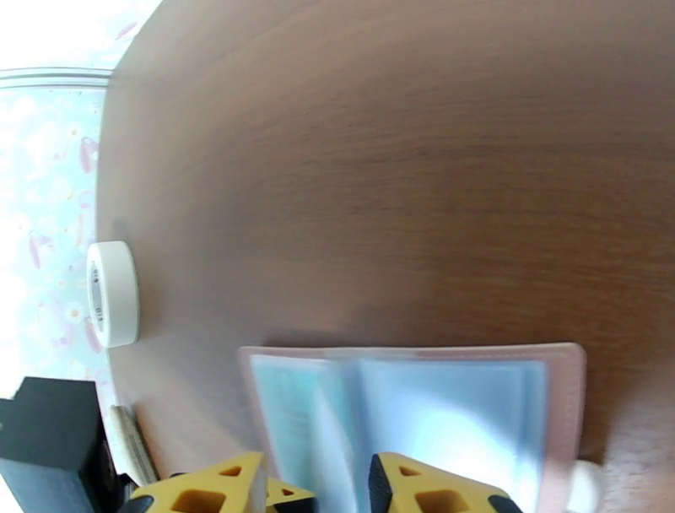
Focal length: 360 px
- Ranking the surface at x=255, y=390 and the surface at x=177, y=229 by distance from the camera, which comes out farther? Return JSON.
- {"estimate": "surface at x=177, y=229"}
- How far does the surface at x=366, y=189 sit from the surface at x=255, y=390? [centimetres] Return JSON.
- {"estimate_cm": 12.9}
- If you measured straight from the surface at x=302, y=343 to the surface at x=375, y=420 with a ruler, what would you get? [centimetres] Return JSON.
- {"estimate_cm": 5.0}
